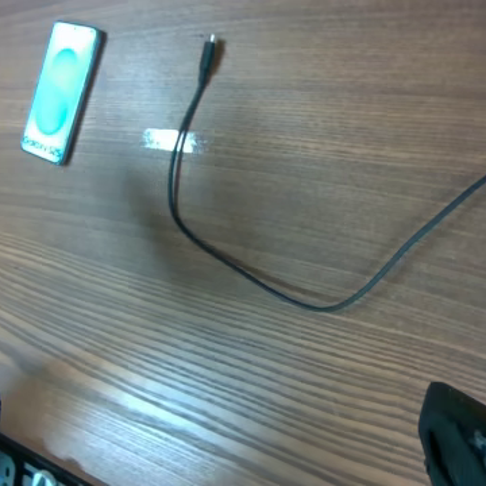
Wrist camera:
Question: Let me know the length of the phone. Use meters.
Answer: 0.142

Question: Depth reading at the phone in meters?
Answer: 0.454

